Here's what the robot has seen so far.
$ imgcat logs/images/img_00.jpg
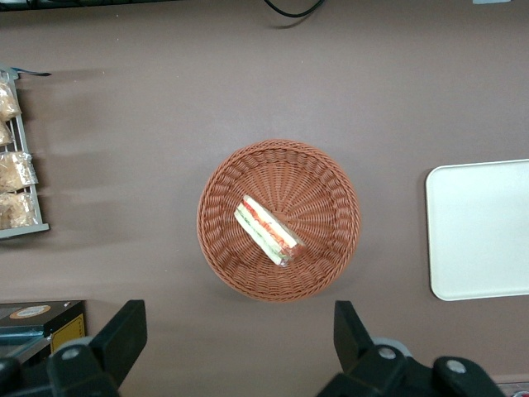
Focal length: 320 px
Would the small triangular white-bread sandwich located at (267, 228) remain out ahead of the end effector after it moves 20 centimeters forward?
Yes.

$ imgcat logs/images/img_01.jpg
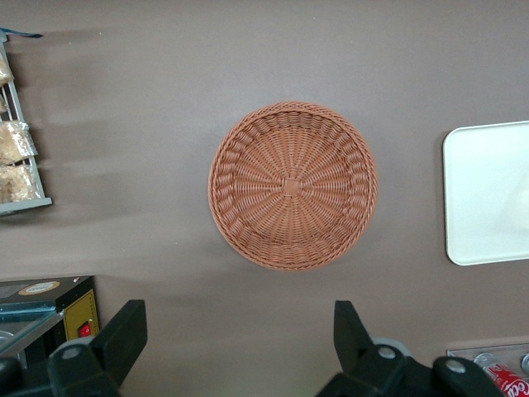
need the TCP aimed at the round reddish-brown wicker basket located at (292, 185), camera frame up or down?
Up.

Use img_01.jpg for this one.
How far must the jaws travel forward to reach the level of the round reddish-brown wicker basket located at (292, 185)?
Approximately 44.1 centimeters.

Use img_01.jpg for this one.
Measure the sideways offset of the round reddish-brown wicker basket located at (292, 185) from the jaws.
6.3 centimeters to the right.

